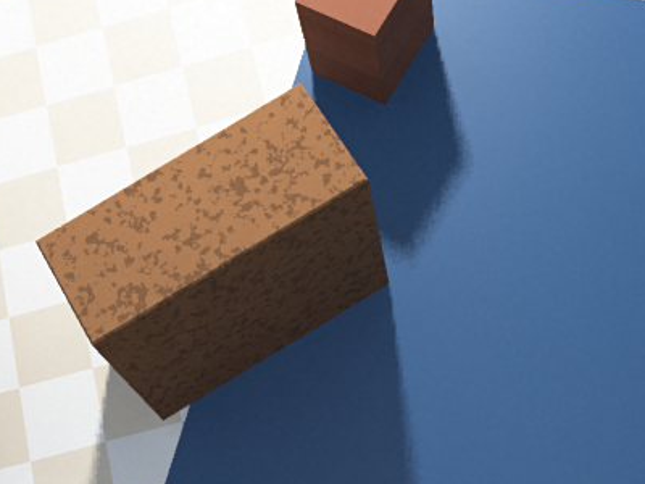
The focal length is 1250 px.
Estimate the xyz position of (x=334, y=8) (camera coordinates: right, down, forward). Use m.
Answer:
(0.005, -0.092, 0.499)

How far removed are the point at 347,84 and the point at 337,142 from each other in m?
0.12

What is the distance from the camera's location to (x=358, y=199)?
1.407 ft

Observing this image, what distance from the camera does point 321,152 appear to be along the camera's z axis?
42.6 centimetres

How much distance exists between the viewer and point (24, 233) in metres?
0.54

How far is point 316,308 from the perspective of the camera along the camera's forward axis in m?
0.49

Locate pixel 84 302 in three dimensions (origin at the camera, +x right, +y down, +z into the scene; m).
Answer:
(-0.079, 0.020, 0.415)

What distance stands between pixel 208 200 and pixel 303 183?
3.3cm

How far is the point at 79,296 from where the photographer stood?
41.6 cm

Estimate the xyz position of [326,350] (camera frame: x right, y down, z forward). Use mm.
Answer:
(2, 44, 504)

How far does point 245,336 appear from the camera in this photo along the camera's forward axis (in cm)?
47.4

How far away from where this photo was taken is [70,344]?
51.9 cm

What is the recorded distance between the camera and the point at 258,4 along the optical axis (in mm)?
571

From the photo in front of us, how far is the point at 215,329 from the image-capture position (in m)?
0.45
